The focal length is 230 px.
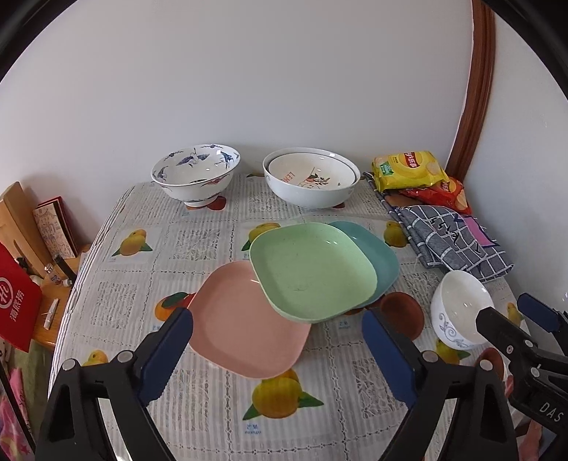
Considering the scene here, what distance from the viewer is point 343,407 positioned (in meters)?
0.188

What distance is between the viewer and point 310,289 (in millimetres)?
260

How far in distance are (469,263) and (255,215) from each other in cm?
42.6

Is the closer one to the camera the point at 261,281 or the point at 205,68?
the point at 261,281

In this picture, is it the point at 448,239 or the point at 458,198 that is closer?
the point at 448,239

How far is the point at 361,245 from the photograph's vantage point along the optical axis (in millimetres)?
363

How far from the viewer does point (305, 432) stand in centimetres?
16.5

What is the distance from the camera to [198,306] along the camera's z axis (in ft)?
0.831

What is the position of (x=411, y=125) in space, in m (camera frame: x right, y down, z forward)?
(0.360, -0.302, 0.515)

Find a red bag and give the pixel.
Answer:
[9,297]

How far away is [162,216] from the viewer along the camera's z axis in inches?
15.97

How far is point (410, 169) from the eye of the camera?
45.5 cm

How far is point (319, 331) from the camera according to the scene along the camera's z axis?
0.853ft

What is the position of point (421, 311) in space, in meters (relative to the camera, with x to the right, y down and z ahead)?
(0.188, 0.105, 0.250)

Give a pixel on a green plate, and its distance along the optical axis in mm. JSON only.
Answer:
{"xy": [310, 268], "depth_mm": 285}

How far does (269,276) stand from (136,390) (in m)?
0.221

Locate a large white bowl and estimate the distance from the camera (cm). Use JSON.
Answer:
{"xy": [311, 195], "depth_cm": 37.9}

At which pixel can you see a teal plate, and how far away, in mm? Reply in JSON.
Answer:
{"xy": [376, 249], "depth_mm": 347}

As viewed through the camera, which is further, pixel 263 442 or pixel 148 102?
pixel 148 102

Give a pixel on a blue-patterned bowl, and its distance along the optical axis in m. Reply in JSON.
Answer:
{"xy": [196, 172], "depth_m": 0.478}

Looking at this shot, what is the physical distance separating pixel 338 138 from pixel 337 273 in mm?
387

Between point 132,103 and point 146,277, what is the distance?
15.97 inches

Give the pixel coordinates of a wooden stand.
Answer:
[16,213]
